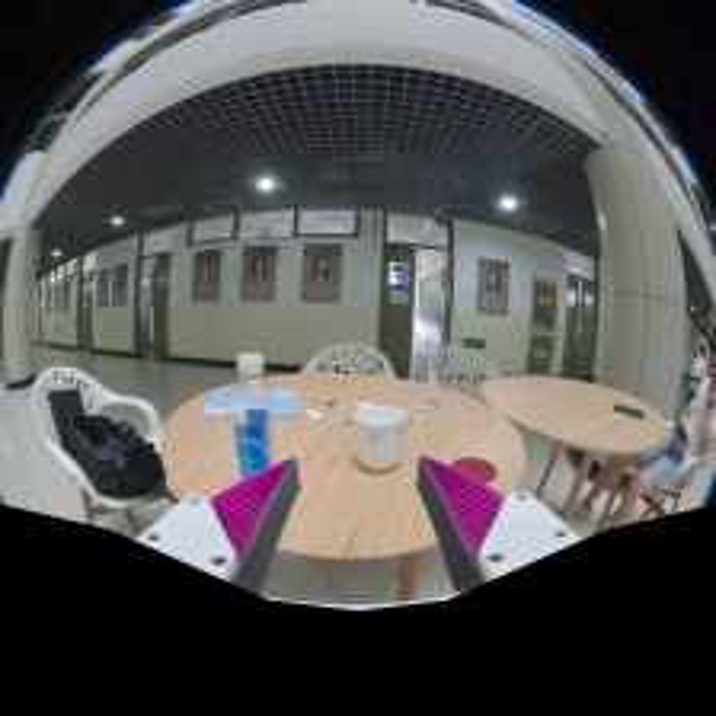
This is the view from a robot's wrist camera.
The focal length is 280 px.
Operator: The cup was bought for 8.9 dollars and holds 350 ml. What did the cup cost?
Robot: 8.9 dollars
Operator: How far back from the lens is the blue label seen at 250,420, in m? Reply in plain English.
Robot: Somewhere near 0.30 m.
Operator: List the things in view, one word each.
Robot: tables, chairs, bottle, cup, bag, pictures, lights, doors, pillar, person
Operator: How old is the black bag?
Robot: Can't tell from the photo.
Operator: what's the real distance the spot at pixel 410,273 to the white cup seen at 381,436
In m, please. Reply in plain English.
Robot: Looks like 4.25 m.
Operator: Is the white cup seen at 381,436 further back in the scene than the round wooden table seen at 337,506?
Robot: yes
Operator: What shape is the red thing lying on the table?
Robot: It looks round and flat.
